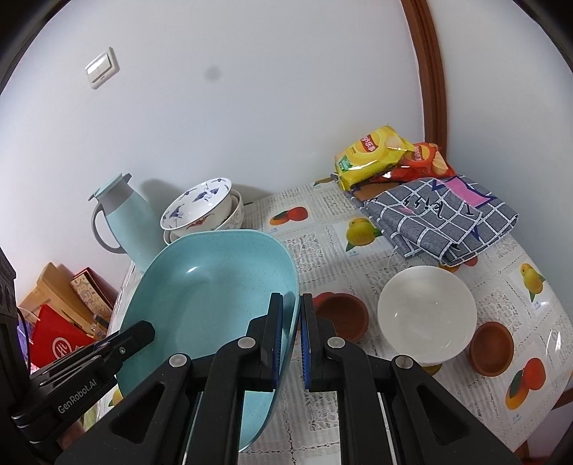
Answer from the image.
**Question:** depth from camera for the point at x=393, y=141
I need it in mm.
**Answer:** I'd say 388 millimeters.

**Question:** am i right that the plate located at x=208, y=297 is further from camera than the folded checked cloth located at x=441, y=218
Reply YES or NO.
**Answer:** NO

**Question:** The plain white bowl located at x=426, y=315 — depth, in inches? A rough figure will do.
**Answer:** About 9 inches.

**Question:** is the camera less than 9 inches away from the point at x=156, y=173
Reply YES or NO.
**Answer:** NO

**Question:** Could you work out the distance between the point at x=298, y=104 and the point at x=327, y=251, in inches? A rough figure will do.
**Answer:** Roughly 14 inches in a straight line.

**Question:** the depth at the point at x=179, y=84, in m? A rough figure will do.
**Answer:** The camera is 0.35 meters from the point at x=179, y=84.

